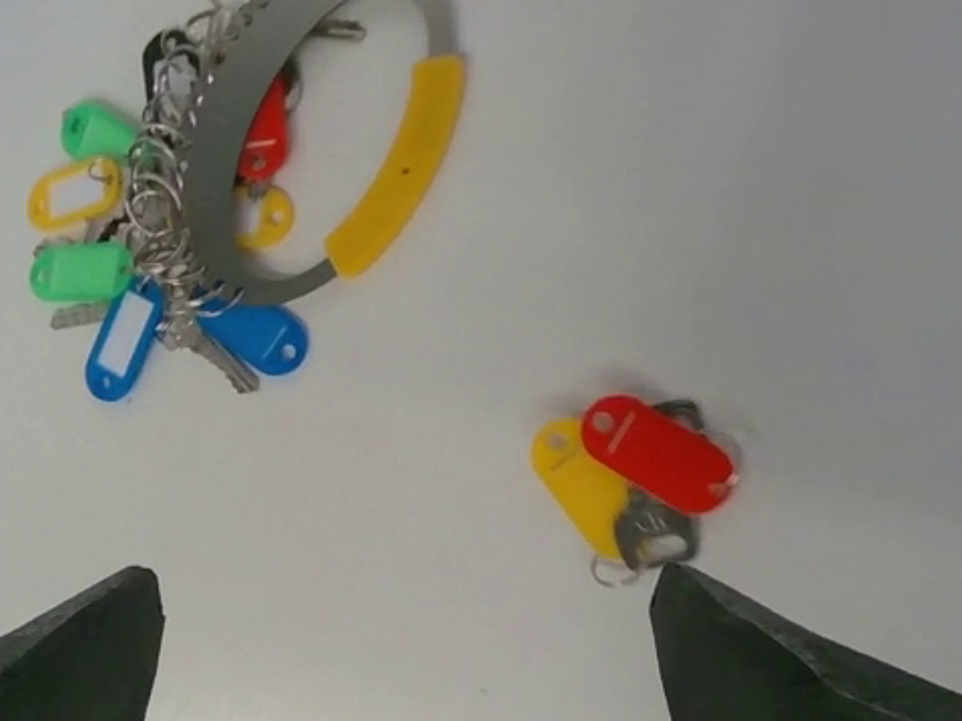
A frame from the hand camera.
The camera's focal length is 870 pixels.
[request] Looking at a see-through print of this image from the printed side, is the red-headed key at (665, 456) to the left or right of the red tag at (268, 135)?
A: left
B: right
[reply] B
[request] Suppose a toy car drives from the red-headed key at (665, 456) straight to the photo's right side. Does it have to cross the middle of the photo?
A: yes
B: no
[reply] B
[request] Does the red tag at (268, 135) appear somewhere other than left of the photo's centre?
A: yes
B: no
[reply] B
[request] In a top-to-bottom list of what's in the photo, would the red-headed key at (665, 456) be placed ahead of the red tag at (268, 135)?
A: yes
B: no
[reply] B
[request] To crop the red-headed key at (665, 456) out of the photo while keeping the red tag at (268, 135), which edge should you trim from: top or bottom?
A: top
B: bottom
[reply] B
